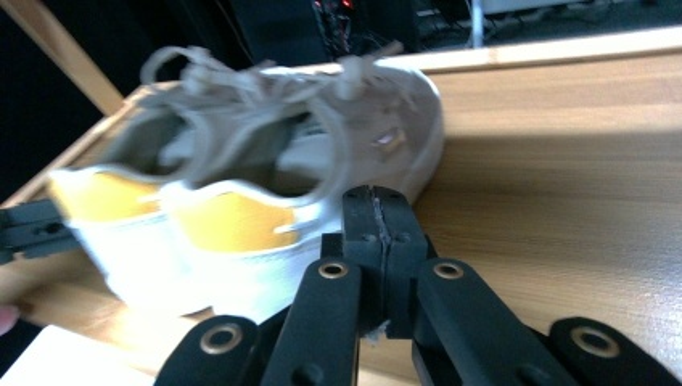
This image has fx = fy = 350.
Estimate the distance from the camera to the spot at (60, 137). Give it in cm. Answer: 104.4 centimeters
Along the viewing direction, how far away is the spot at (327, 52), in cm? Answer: 173.8 centimeters
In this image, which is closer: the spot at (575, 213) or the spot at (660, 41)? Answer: the spot at (575, 213)
